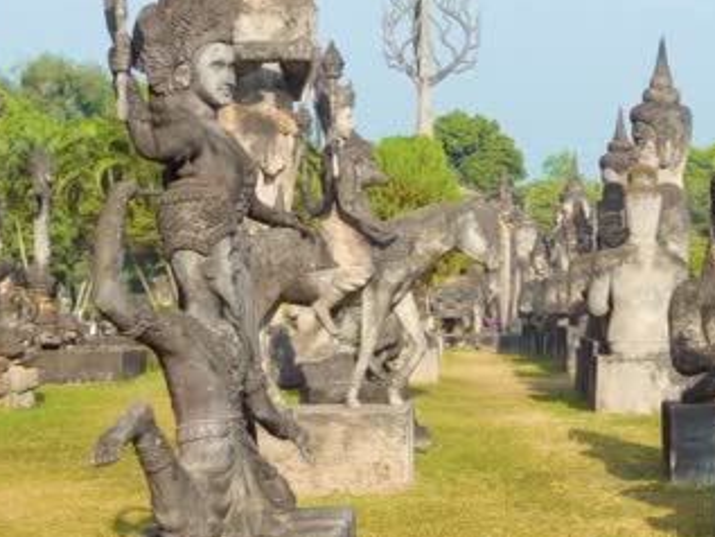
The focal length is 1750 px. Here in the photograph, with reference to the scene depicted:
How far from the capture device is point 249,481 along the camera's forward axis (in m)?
6.93

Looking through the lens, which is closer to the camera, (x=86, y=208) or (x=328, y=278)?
(x=328, y=278)

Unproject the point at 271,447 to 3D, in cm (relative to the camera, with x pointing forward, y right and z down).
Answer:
(1268, -62, 130)

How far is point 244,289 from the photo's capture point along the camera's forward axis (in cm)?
796

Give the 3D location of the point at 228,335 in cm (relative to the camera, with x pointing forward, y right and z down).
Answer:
(743, -54, 28)

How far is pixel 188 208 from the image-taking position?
7739 mm

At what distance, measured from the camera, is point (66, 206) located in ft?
147

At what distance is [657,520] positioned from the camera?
10555 millimetres

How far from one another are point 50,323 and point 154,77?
64.7ft

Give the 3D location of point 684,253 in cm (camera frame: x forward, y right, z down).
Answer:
(1958, 368, -16)

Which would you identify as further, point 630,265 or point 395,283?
point 630,265

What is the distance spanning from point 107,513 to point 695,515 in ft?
12.5

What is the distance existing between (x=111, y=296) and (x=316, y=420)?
576 cm

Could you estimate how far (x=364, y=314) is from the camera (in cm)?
1387

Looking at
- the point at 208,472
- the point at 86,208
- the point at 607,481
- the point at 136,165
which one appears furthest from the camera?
the point at 86,208

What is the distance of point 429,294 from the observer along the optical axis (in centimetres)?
4118

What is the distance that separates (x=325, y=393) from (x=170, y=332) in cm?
737

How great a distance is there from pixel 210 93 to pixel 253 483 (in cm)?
191

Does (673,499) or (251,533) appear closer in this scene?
(251,533)

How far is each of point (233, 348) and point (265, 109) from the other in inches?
458

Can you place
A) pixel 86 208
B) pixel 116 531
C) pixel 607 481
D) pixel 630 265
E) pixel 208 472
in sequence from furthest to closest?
pixel 86 208 > pixel 630 265 > pixel 607 481 > pixel 116 531 > pixel 208 472

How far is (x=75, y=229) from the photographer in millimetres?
48127

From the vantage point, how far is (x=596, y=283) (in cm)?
1971
